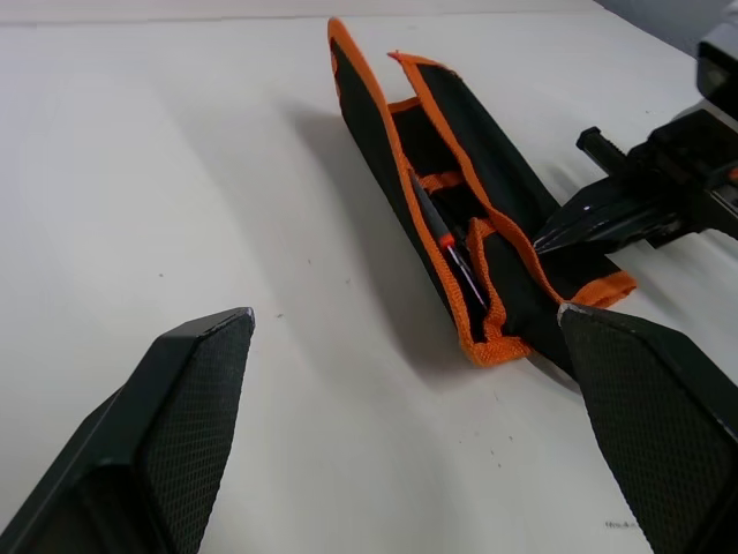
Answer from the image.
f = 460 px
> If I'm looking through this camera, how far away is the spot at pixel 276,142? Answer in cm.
22.0
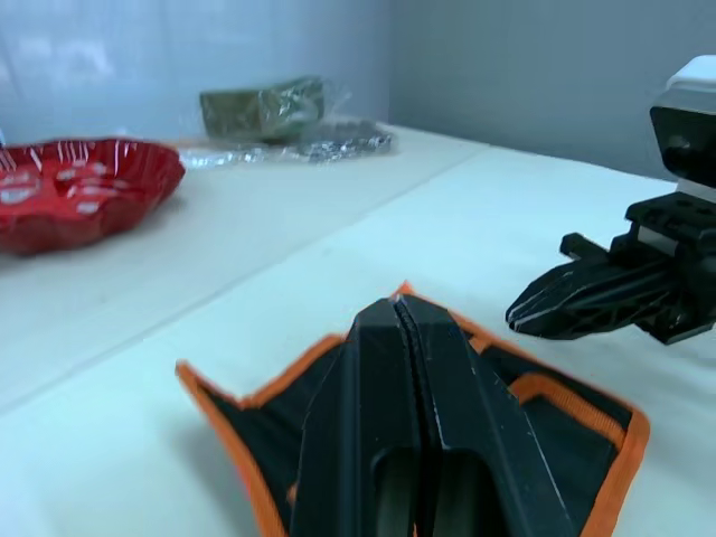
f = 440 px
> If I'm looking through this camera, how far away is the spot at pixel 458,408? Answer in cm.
6.1
